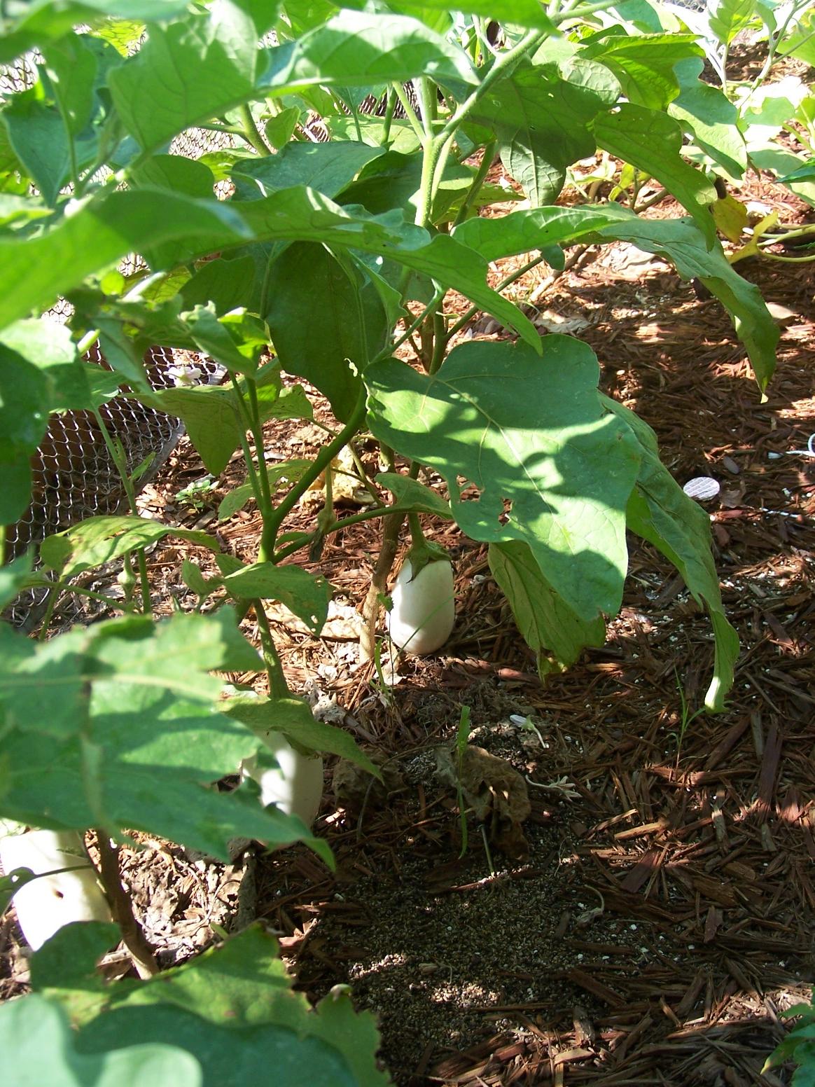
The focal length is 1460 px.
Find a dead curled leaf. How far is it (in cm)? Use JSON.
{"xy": [490, 795], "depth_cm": 116.6}
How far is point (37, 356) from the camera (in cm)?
77.3
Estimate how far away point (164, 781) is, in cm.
73.7
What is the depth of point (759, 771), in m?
1.24
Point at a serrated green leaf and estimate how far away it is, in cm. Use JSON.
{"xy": [645, 239], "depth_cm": 115.9}
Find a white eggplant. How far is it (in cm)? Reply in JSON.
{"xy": [421, 606], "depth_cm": 130.4}
